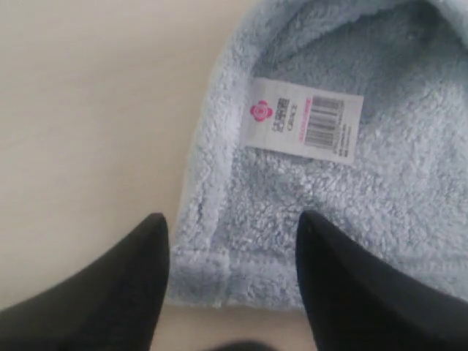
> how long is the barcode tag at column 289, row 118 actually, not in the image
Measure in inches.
1.8
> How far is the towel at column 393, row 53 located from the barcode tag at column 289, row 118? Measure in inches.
2.3
